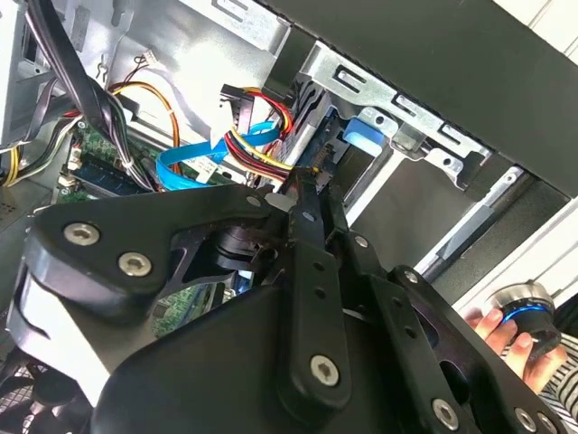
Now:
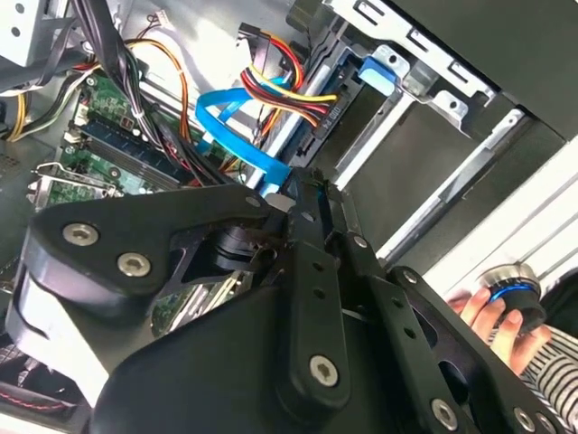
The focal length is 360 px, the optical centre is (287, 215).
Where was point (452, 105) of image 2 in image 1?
[446, 162]
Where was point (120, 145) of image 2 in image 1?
[114, 187]
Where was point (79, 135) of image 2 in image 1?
[73, 178]
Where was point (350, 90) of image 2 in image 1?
[336, 150]
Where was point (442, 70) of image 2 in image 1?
[433, 132]
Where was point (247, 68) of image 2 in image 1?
[229, 131]
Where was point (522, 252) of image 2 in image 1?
[533, 271]
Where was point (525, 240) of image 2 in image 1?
[536, 259]
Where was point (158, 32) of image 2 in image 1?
[146, 72]
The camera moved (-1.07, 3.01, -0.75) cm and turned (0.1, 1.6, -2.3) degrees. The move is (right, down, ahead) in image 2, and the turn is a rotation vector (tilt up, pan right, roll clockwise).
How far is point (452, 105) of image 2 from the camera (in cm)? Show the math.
In image 1: (446, 162)
Lens distortion: small
Corrected for the turn = (446, 162) rotated by (-0.1, -1.6, 2.3) degrees = (436, 169)
Disparity in y = 169 − 105 = 64 px
Pixels from centre = 169 − 215 = -46 px
Depth = (focal length × move down − pixels from centre × move ahead) ÷ disparity = (360 × 3.01 − (-46) × (-0.75)) ÷ 64 = (1083.6 − 34.5) ÷ 64 = 1049.1 ÷ 64 = 16.4 cm
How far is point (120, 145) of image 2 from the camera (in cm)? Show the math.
In image 1: (114, 187)
Lens distortion: small
Corrected for the turn = (114, 187) rotated by (-0.1, -1.6, 2.3) degrees = (103, 180)
Disparity in y = 180 − 145 = 35 px
Pixels from centre = 180 − 215 = -35 px
Depth = (focal length × move down − pixels from centre × move ahead) ÷ disparity = (360 × 3.01 − (-35) × (-0.75)) ÷ 35 = (1083.6 − 26.25) ÷ 35 = 1057.35 ÷ 35 = 30.2 cm
